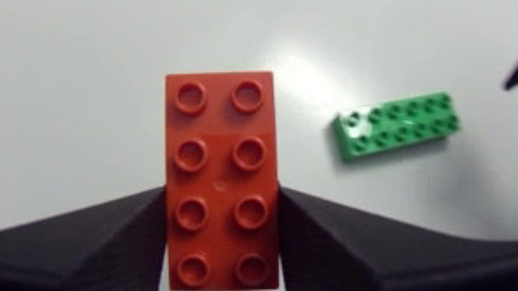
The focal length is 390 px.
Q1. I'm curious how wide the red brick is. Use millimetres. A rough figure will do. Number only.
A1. 32

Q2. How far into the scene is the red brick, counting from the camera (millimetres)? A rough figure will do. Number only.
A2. 109

